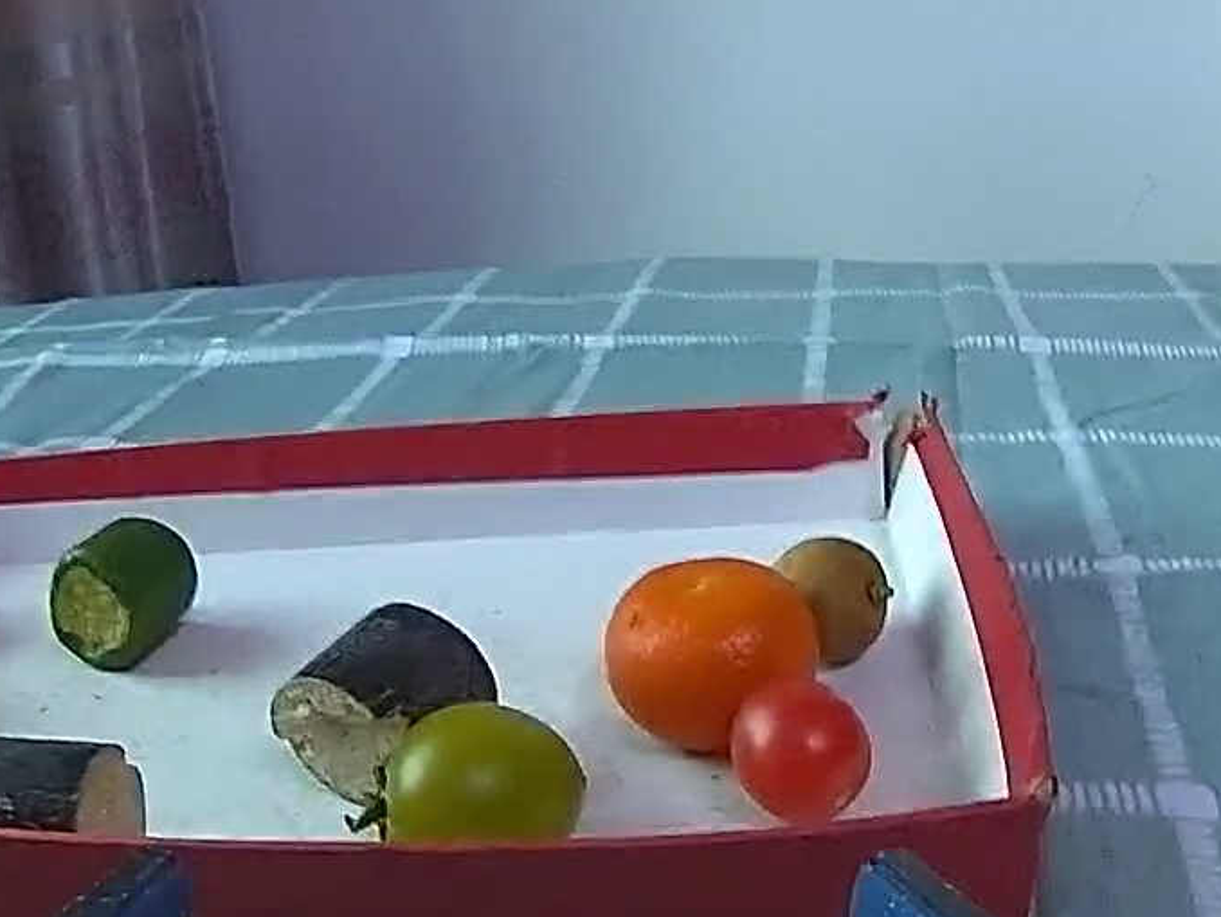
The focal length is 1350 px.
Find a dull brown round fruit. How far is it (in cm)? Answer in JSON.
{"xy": [843, 582], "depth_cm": 29.2}
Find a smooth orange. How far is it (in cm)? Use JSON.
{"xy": [703, 631], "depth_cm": 26.8}
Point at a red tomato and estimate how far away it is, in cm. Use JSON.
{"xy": [793, 746], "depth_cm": 24.3}
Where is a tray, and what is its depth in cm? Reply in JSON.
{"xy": [523, 526], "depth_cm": 38.2}
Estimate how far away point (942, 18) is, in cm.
104.6
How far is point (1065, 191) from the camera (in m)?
1.056
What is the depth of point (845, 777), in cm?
24.1
